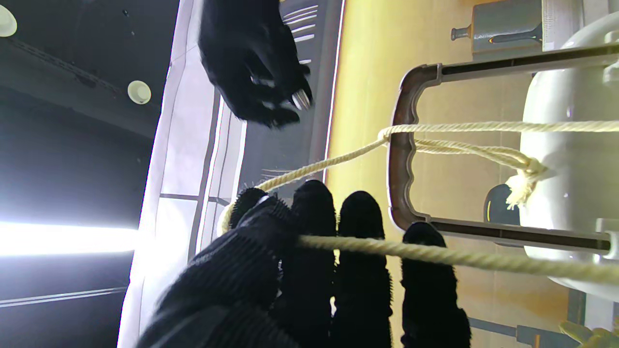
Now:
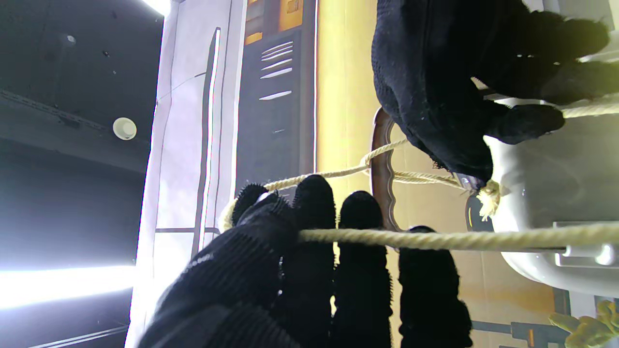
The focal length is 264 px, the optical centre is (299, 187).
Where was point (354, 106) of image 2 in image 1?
[377, 82]
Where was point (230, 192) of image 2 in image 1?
[237, 163]
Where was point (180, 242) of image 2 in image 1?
[183, 209]
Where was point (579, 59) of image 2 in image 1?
out of view
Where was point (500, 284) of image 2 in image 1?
[511, 285]
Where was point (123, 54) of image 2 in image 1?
[142, 15]
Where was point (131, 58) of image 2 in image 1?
[150, 20]
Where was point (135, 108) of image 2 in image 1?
[149, 71]
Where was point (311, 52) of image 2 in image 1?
[337, 21]
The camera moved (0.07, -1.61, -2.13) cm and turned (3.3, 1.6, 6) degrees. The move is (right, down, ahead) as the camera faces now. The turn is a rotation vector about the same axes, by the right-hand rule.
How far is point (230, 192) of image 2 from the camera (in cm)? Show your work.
Match in image 1: (237, 163)
Lens distortion: small
Without the rotation = (237, 163) rotated by (-3.3, -1.6, -6) degrees = (228, 185)
Shift in y = 185 - 192 = -7 px, too small to triangulate
Depth by eye ~ 58.7 cm
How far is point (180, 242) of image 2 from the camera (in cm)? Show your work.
Match in image 1: (183, 209)
Lens distortion: small
Without the rotation = (183, 209) rotated by (-3.3, -1.6, -6) degrees = (177, 237)
Shift in y = 237 - 242 = -5 px, too small to triangulate
Depth by eye ~ 62.6 cm
